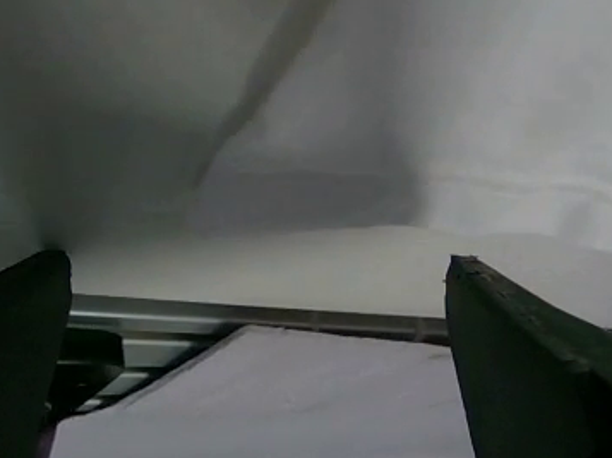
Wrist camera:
Query: Horizontally speaking, is the white cloth located at (575, 43) right of the tool tip?
Result: Yes
Query: What distance along the pointing axis separates the jaws from the white cloth located at (575, 43)?
Result: 13 mm
